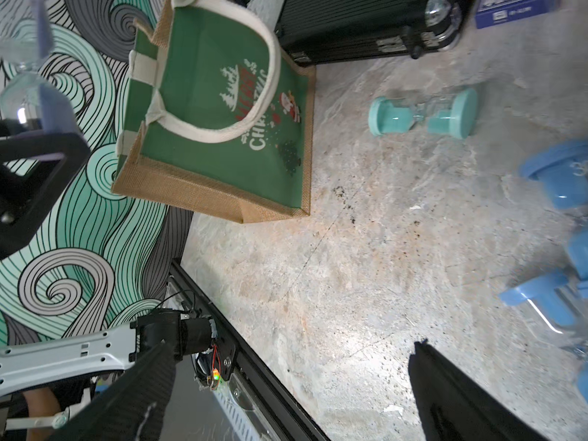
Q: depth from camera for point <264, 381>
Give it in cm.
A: The camera is 40.0 centimeters from point <264, 381>.
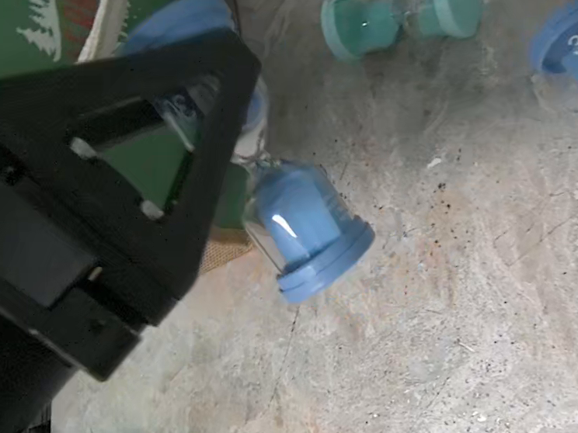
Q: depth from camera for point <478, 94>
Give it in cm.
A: The camera is 32.7 centimeters from point <478, 94>.
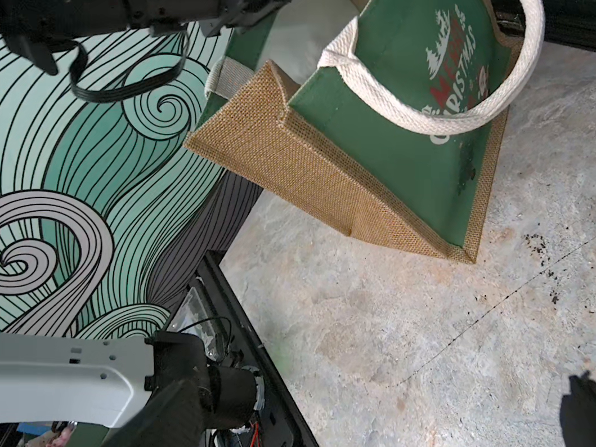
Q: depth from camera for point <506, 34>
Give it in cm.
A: The camera is 38.8 centimeters from point <506, 34>.
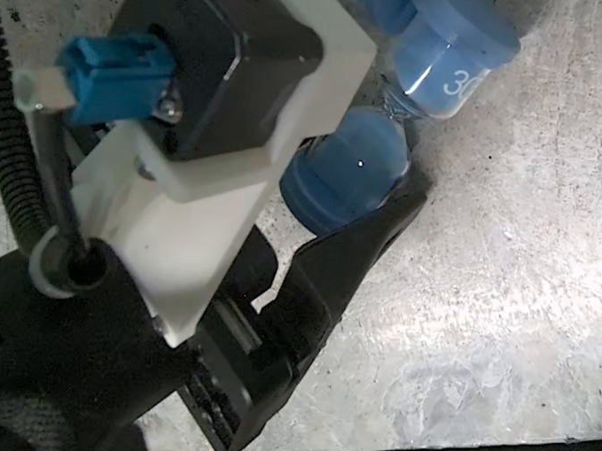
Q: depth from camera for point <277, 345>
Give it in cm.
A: The camera is 19.6 centimeters from point <277, 345>.
